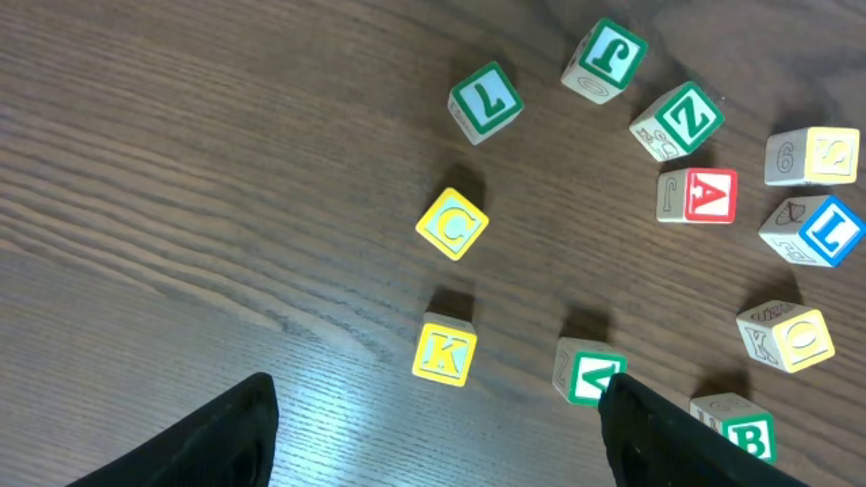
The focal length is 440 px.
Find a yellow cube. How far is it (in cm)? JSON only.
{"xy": [452, 223], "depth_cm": 23.8}
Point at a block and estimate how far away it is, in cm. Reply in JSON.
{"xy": [612, 49], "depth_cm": 23.8}
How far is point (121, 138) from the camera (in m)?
0.260
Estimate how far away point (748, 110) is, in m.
0.272
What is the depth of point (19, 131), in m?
0.258
